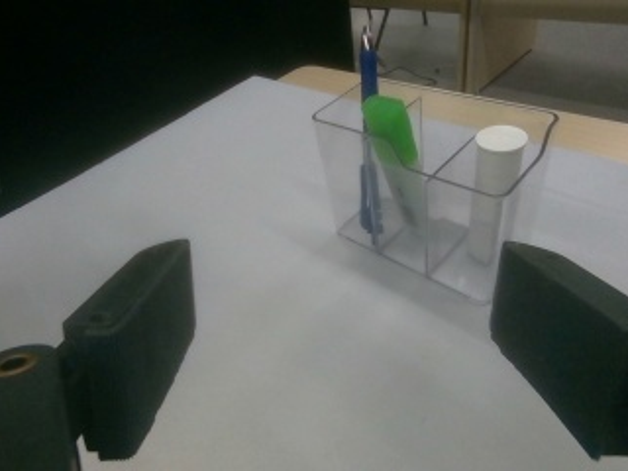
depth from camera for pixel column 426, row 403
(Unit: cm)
approx. 22.9 cm
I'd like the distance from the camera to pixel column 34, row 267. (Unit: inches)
approx. 14.8 in
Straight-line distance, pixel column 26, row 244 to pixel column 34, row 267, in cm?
approx. 4.4 cm
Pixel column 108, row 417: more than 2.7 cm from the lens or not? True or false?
true
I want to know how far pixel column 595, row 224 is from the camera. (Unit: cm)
approx. 30.0 cm
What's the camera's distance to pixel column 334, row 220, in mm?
approx. 353 mm
